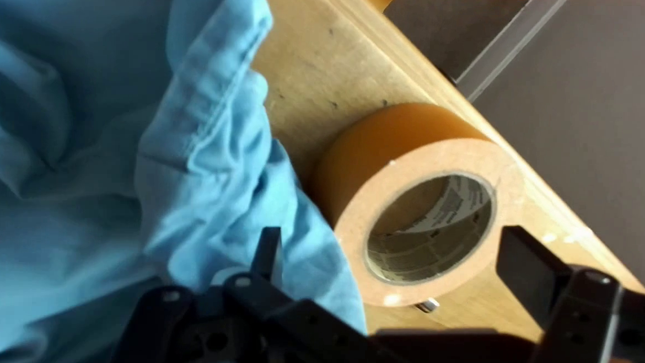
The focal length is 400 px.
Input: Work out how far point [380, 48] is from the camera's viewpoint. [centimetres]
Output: About 21.4 centimetres
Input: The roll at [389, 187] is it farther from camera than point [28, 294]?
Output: Yes
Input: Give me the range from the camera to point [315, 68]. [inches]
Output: About 8.2 inches
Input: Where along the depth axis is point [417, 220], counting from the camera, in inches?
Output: About 11.1 inches
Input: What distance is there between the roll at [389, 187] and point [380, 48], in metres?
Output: About 0.074 metres
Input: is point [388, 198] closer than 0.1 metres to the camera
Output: No
